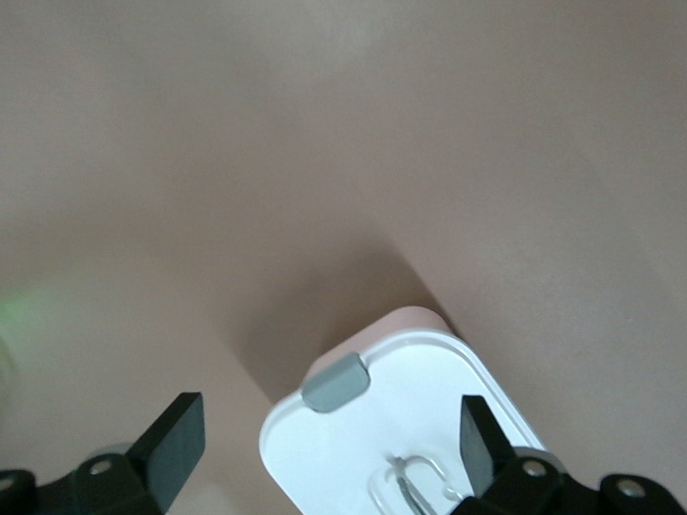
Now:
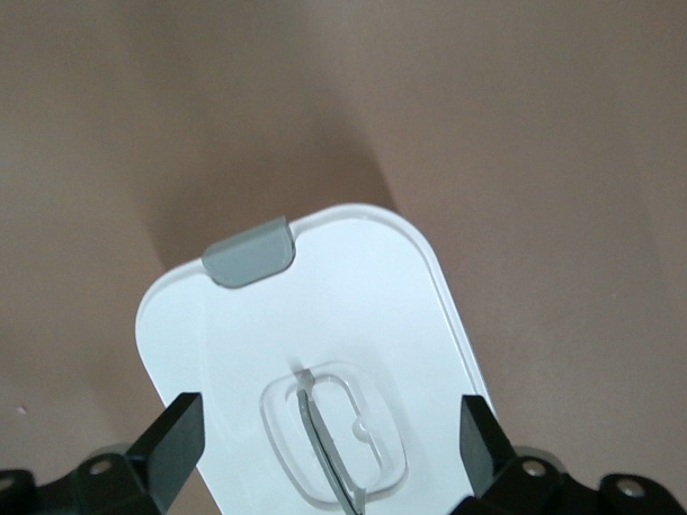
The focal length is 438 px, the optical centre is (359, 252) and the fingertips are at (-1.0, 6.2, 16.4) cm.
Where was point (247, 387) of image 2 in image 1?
[355, 479]
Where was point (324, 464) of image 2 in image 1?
out of view
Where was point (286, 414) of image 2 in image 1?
[389, 492]
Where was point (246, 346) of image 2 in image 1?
[348, 451]
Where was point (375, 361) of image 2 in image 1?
[448, 440]
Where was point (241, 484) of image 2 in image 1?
out of view
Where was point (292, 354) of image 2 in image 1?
[384, 448]
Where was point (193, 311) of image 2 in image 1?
[303, 434]
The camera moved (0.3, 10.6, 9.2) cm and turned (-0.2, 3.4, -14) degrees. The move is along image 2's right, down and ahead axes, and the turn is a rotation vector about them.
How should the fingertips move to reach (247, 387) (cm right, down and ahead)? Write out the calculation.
Same point in image 1: (355, 479)
Lens distortion: small
Without the rotation = (355, 479) rotated by (0.2, -3.4, 14) degrees = (274, 468)
Parallax in y = 468 - 387 = 81 px
Pixels from centre = 468 - 252 = 216 px
Depth = (focal length * move down - pixels from centre * move ahead) / parallax = (438 * 10.6 - 216 * 9.2) / 81 = (4642.8 - 1987.2) / 81 = 2655.6 / 81 = 32.8 cm
Right of the camera = (x - centre x) * depth / focal length = (247 - 359) * 32.8 / 438 = -8.4 cm
Down from the camera = (y - centre y) * depth / focal length = (387 - 252) * 32.8 / 438 = 10.1 cm
From the fingertips = (right, down, depth) - fingertips = (-8.4, 10.1, 32.8) - (-1.0, 6.2, 16.4) = (-7.4, 3.9, 16.4) cm
Would the fingertips close on that exact spot? no
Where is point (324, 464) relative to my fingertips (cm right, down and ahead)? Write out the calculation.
Same point in image 1: out of view, so can't triangulate
Depth by eye ~ 31.5 cm
Right of the camera ~ -2.6 cm
Down from the camera ~ 15.4 cm
From the fingertips = (right, down, depth) - fingertips = (-2.6, 15.4, 31.5) - (-1.0, 6.2, 16.4) = (-1.6, 9.2, 15.1) cm
Would the fingertips close on that exact spot? no
